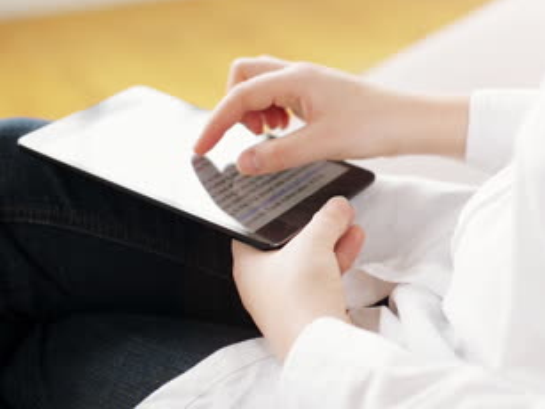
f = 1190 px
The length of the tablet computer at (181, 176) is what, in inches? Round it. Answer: Somewhere around 7 inches.
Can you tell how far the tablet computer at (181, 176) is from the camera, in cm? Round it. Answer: Looks like 66 centimetres.
